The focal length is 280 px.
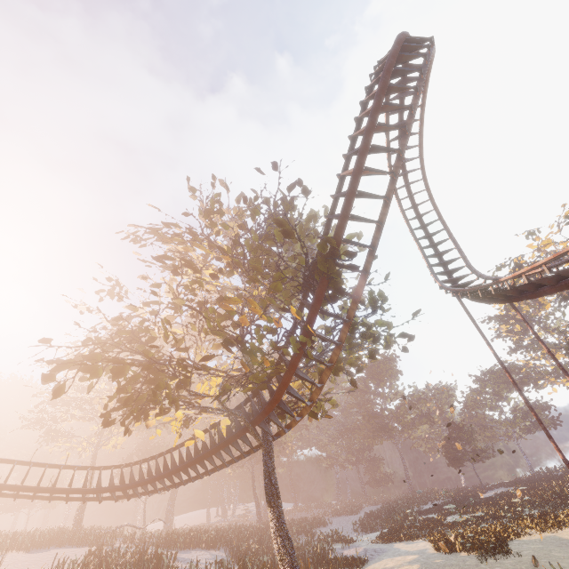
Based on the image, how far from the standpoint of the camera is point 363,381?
2445 inches

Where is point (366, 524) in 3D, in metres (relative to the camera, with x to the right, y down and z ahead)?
(10.12, 29.59, 35.00)

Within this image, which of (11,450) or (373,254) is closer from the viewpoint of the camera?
(373,254)

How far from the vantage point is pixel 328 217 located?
1112 centimetres

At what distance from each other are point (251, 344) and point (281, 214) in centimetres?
875

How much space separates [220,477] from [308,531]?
47020mm

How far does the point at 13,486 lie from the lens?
18.2m

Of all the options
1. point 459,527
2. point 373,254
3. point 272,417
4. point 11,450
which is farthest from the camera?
point 11,450

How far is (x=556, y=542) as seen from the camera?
52.5 ft

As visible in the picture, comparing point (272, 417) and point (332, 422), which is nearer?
point (272, 417)

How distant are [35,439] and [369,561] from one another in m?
64.2

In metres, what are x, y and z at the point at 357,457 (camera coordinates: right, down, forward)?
(18.58, 43.80, 72.06)

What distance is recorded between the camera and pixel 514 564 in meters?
13.9

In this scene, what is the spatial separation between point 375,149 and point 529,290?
8.43m

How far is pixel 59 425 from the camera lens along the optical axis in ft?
184

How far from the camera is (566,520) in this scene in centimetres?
1839

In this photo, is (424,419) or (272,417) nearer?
(272,417)

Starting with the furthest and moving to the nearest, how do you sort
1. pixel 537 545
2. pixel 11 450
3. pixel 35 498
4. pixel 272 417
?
pixel 11 450 > pixel 35 498 > pixel 537 545 > pixel 272 417

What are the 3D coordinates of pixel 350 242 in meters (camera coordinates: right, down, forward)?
(2.37, -1.51, 10.18)

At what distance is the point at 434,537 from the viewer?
20578 mm

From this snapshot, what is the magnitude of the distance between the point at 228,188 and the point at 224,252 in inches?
192

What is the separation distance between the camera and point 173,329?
1661 cm

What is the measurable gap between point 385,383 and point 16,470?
68.2 metres
